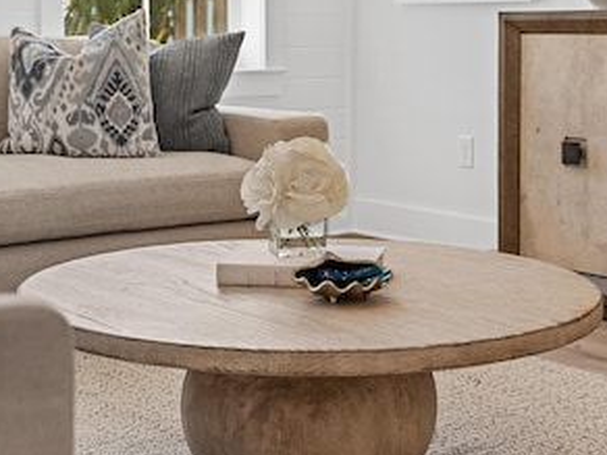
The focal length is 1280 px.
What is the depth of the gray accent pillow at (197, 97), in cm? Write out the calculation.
Endpoints: (197, 36), (197, 152)
Real size: about 35.2 cm
Apparent size = 152 - 36 = 116 px
Depth = focal length * real size / apparent size = 1280 * 35.2 / 116 = 388.4 cm
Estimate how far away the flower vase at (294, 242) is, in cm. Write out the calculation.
Endpoints: (268, 243), (326, 238)
Real size: about 11.1 cm
Apparent size = sqrt((326 - 268)^2 + (243 - 238)^2) = 58 px
Depth = focal length * real size / apparent size = 1280 * 11.1 / 58 = 245.0 cm
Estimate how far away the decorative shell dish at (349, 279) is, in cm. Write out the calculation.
Endpoints: (293, 274), (385, 286)
Real size: about 15.8 cm
Apparent size = sqrt((385 - 293)^2 + (286 - 274)^2) = 93 px
Depth = focal length * real size / apparent size = 1280 * 15.8 / 93 = 217.5 cm
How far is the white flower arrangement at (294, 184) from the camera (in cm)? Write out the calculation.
Endpoints: (240, 185), (350, 184)
Real size: about 19.6 cm
Apparent size = sqrt((350 - 240)^2 + (185 - 184)^2) = 110 px
Depth = focal length * real size / apparent size = 1280 * 19.6 / 110 = 228.1 cm
